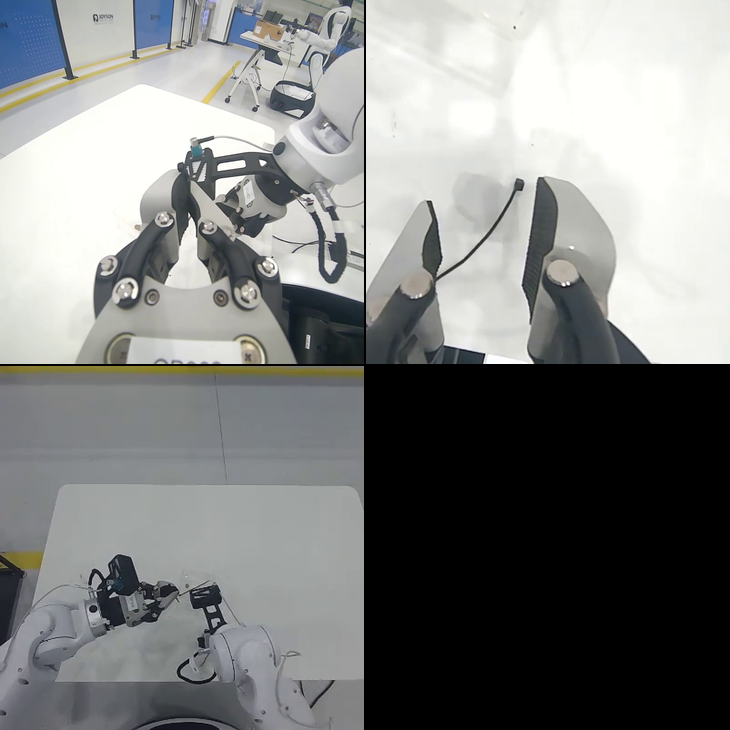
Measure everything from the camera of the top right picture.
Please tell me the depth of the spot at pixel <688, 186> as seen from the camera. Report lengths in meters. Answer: 0.161 meters
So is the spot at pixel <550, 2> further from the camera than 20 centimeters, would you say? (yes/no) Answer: no
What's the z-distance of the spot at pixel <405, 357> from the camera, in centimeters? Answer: 6.6 centimeters
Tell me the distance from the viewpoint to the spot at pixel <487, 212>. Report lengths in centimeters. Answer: 15.5 centimeters
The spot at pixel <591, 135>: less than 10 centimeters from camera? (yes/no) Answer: no
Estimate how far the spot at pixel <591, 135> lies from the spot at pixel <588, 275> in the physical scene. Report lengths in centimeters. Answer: 7.2 centimeters
